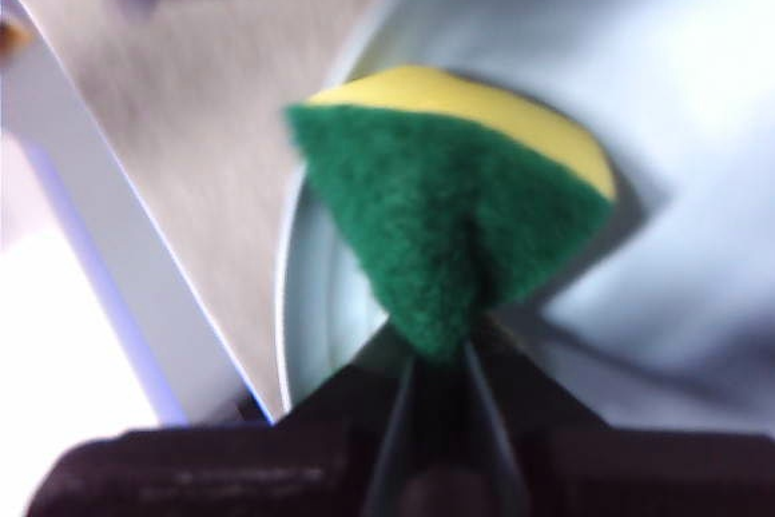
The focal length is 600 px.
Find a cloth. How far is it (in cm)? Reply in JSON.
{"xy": [456, 197], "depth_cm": 12.1}
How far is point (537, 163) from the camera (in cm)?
13.5
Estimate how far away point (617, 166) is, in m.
0.150
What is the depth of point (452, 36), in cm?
15.9
